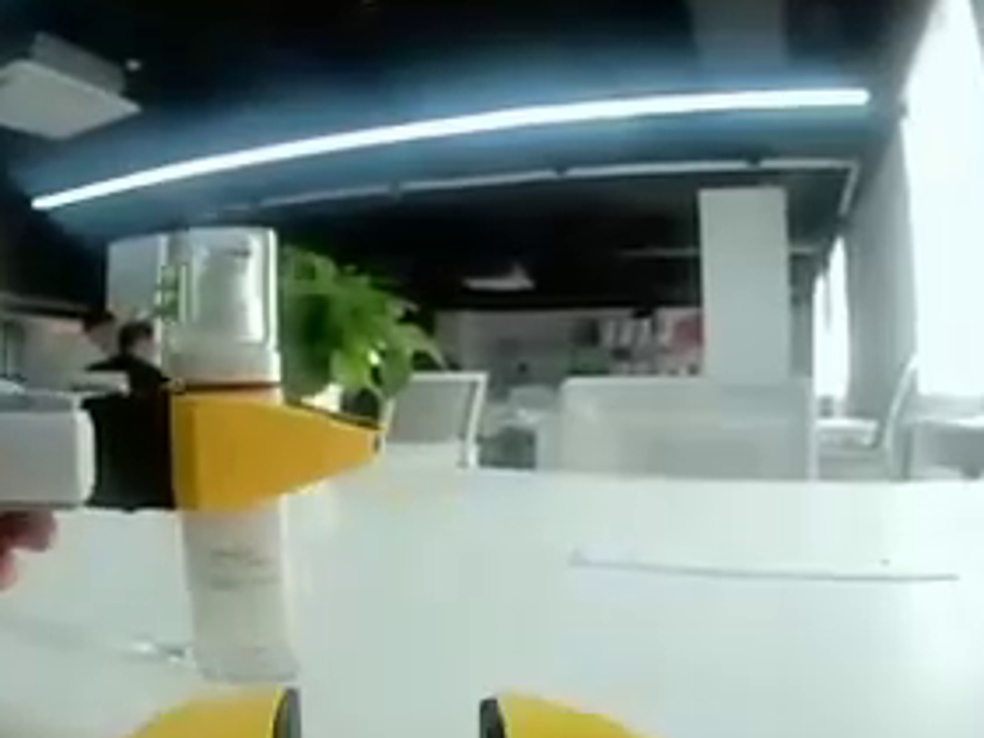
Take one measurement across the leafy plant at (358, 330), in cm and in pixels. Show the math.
Actual size ~ 15.9 cm
Opposite edges: (358, 271), (358, 393)
Apparent size = 393 - 271 = 122 px
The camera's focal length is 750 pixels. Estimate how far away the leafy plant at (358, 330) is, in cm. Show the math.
Distance from the camera = focal length * actual size / apparent size = 750 * 15.9 / 122 = 97.7 cm
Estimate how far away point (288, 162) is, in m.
4.577
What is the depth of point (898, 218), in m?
3.475
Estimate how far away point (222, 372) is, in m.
0.186
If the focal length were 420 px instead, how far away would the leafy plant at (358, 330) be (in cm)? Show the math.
Distance from the camera = focal length * actual size / apparent size = 420 * 15.9 / 122 = 54.7 cm
